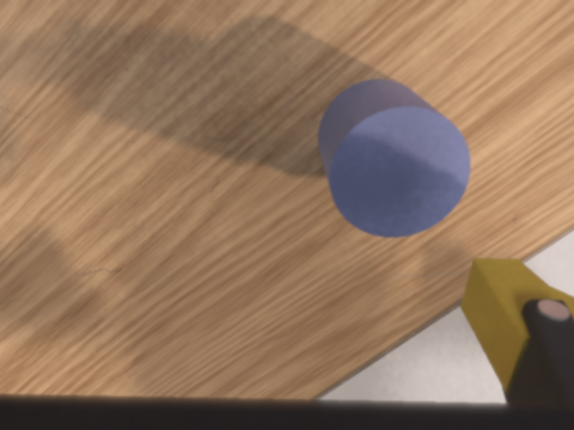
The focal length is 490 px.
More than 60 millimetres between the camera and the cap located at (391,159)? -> yes
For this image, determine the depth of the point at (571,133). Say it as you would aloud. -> one hundred twenty-six millimetres
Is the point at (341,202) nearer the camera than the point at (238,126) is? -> yes
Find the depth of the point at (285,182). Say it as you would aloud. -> one hundred twenty-nine millimetres
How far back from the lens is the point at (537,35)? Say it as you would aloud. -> one hundred fifteen millimetres
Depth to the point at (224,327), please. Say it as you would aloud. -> one hundred forty-nine millimetres
